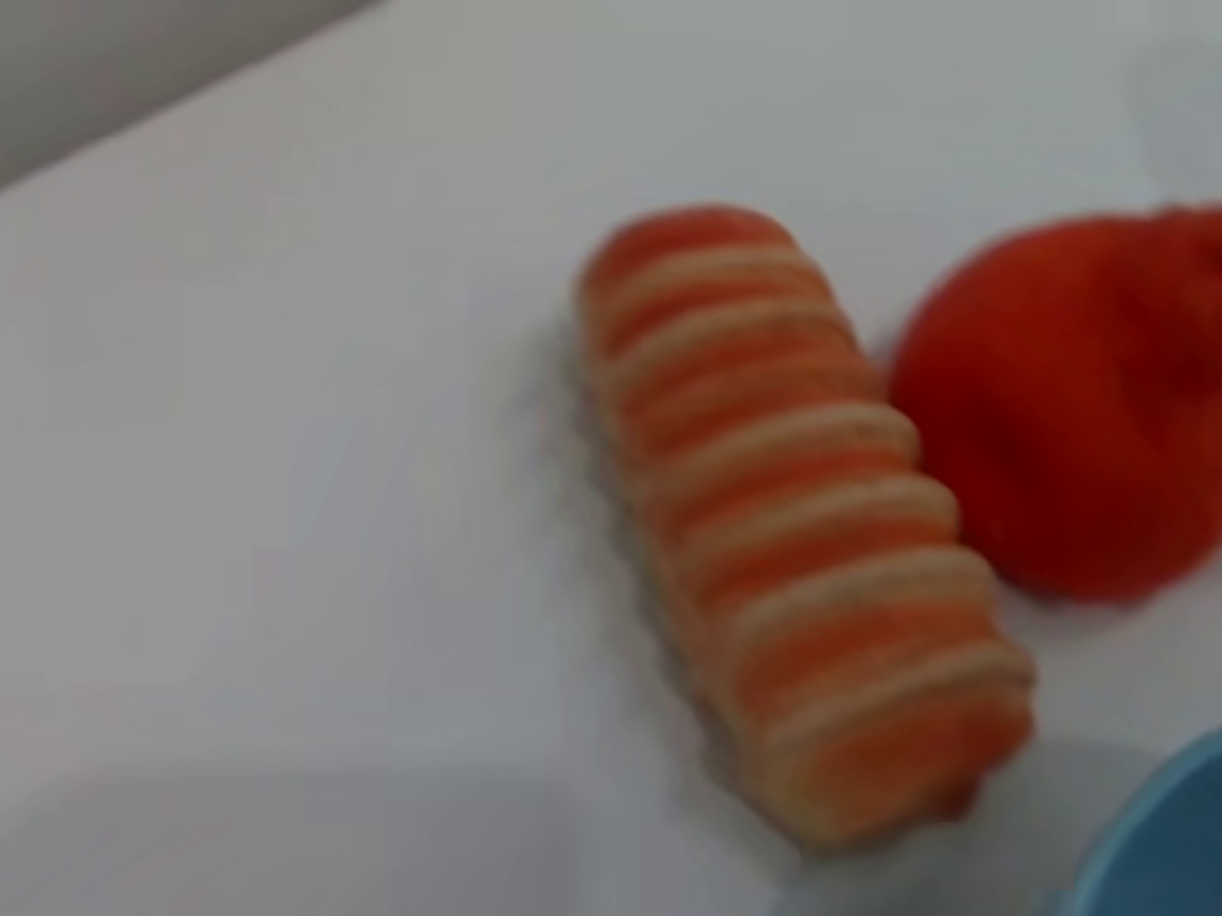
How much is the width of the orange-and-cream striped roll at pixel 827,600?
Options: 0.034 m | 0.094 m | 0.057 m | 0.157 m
0.057 m
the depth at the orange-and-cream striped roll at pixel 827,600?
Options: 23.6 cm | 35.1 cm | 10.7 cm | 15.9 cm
23.6 cm
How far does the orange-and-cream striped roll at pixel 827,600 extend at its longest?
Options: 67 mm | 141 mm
141 mm
